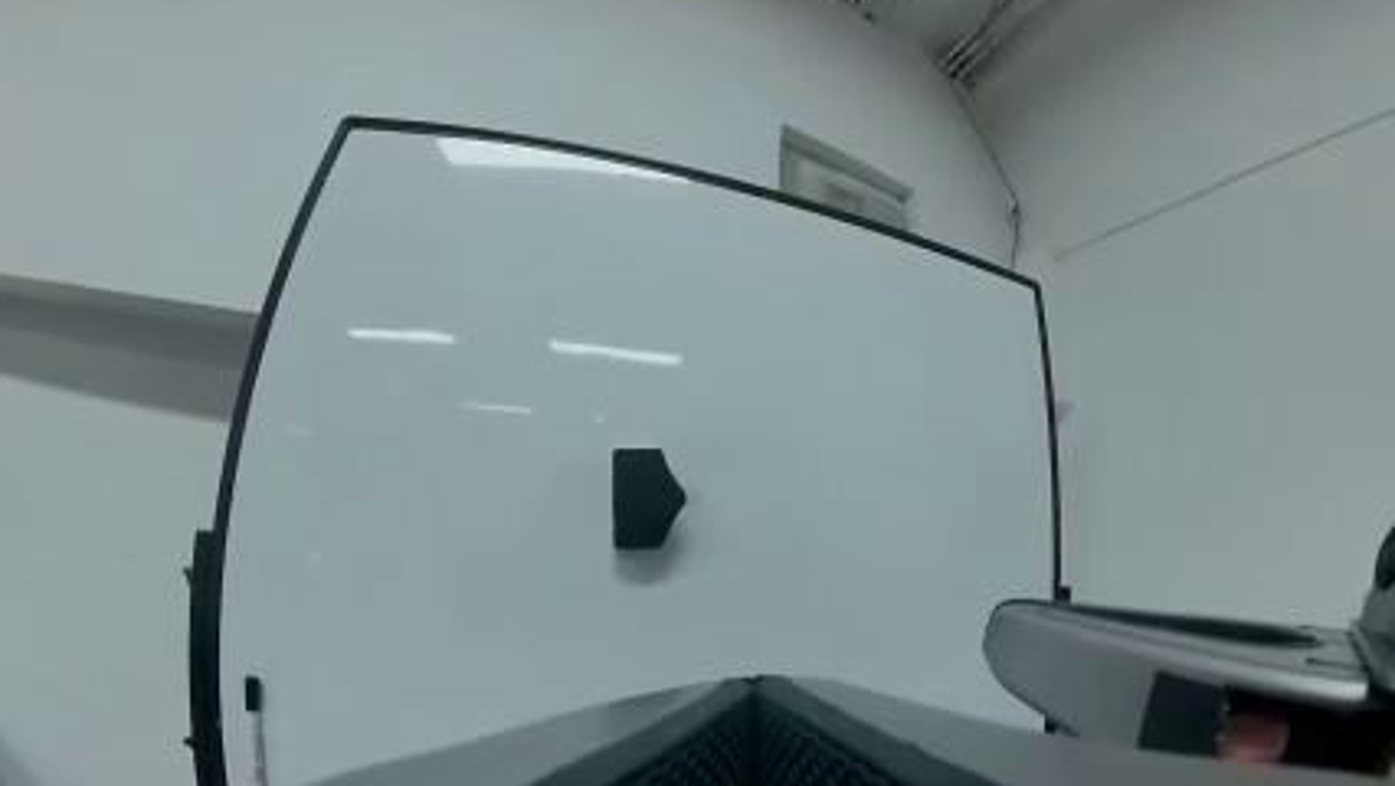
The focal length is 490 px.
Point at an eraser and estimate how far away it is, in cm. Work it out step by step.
Pixel: (646, 496)
Edges: (650, 450), (650, 548)
Span in the image = 548 - 450 = 98 px
Actual span ~ 10.7 cm
Depth = focal length * actual span / span in the image = 490 * 10.7 / 98 = 53.5 cm
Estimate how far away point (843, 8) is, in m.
1.429
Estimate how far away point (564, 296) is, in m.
0.570
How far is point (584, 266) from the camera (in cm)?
58.5
